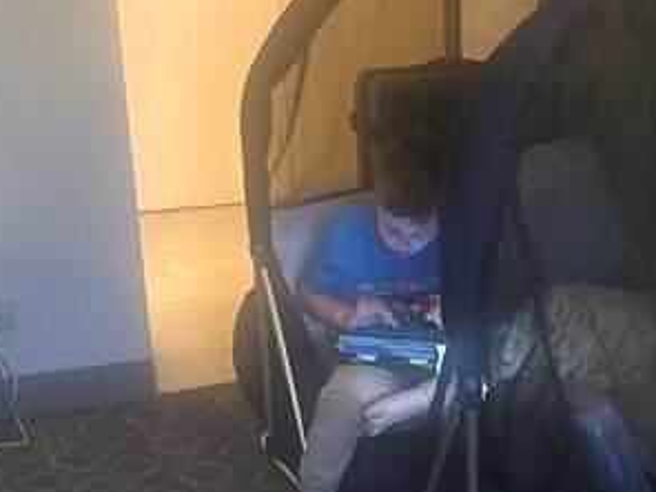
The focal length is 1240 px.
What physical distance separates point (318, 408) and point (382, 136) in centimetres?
56

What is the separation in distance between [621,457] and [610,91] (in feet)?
1.70

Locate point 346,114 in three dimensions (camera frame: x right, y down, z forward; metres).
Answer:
(0.04, -0.26, 2.49)

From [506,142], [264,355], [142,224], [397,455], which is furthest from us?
[142,224]

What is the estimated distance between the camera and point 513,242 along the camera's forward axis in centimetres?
168

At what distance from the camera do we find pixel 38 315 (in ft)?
9.88

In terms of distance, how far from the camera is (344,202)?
2552mm

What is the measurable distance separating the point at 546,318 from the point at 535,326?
0.07 ft

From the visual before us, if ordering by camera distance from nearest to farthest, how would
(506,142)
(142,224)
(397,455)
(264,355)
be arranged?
(506,142) → (397,455) → (264,355) → (142,224)

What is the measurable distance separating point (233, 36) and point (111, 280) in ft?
6.39

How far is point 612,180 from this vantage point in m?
1.80

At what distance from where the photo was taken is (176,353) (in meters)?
3.44

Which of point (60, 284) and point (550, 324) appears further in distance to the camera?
point (60, 284)

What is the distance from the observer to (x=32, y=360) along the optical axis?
3032 millimetres

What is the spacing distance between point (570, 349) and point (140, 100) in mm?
3270

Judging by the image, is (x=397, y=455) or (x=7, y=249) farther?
(x=7, y=249)

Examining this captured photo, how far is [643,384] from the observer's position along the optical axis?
1758 mm

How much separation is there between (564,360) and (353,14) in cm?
99

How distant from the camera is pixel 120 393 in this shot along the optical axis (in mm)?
3102

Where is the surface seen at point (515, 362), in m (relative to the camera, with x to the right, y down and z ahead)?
(0.26, 0.16, 1.73)

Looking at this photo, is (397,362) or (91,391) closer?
(397,362)

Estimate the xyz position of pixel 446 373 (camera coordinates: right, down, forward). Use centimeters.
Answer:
(17, 18, 179)

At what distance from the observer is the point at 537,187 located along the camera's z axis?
1.72m
